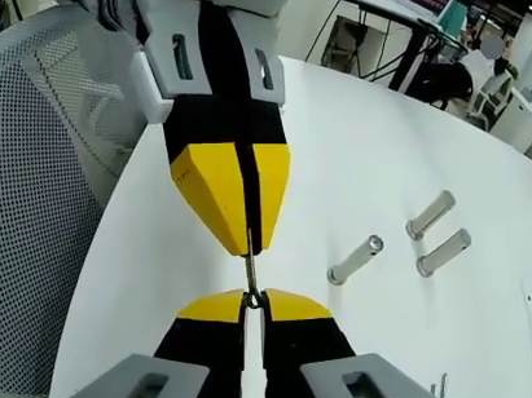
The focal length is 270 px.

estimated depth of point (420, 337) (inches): 8
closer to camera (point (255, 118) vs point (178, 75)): point (178, 75)
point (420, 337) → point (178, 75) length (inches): 11
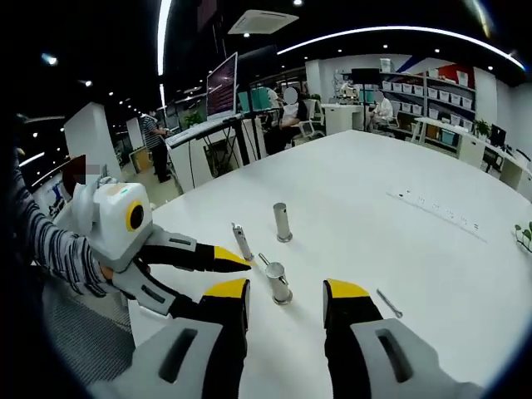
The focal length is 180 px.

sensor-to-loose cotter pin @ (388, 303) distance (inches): 6
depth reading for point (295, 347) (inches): 6
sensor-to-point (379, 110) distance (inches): 122
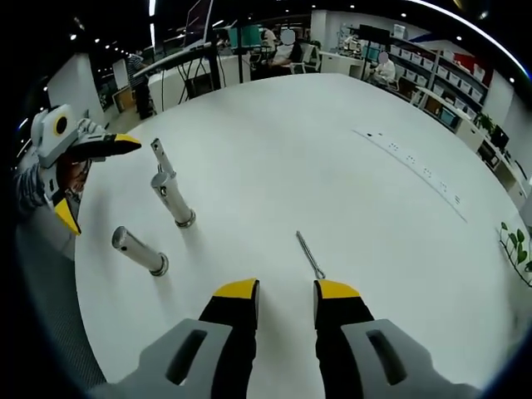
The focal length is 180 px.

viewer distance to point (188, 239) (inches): 7
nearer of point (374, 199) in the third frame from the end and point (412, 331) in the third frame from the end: point (412, 331) in the third frame from the end
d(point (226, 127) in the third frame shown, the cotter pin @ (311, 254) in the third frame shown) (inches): 11
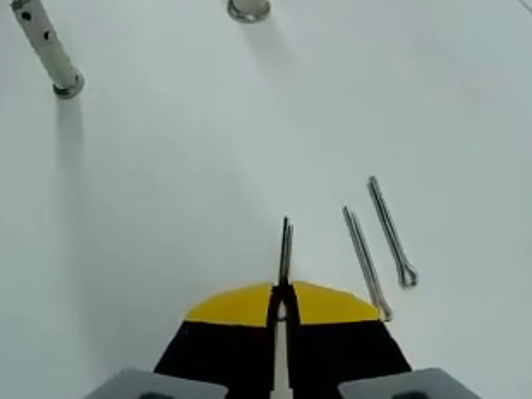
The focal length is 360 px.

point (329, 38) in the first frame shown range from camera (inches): 67
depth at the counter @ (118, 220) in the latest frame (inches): 6
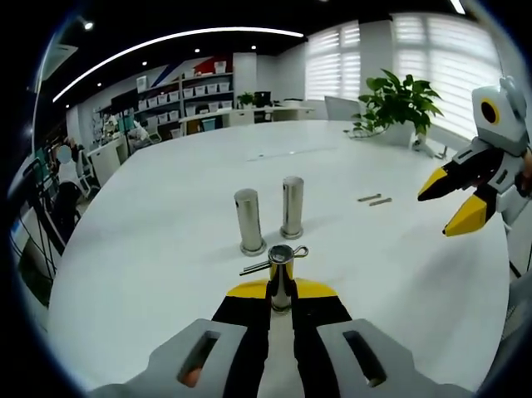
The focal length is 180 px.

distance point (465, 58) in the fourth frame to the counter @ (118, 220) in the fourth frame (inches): 9
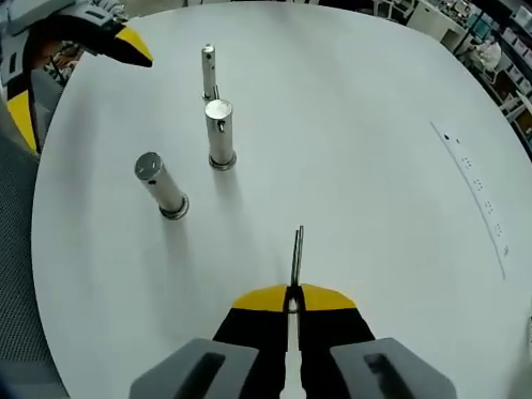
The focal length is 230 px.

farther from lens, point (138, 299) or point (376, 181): point (376, 181)
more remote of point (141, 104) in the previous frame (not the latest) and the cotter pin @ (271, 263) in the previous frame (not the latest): point (141, 104) in the previous frame (not the latest)
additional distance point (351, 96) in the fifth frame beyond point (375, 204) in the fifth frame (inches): 91
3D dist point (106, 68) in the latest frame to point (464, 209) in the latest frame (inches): 23
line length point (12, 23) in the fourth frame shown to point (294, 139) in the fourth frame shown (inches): 8
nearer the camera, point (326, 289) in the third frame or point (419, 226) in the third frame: point (326, 289) in the third frame
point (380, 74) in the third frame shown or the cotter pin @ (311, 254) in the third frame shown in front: cotter pin @ (311, 254) in the third frame shown
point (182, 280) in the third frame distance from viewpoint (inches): 5
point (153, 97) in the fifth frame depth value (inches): 131
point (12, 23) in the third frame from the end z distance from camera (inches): 7
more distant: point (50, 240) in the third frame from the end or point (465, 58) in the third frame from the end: point (465, 58) in the third frame from the end
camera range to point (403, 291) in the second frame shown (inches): 7
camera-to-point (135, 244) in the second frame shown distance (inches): 5
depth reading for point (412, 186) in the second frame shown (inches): 14
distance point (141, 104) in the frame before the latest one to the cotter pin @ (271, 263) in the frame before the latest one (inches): 225
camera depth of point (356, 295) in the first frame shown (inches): 9
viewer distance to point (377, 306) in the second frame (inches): 6
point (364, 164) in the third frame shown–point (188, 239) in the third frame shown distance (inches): 10
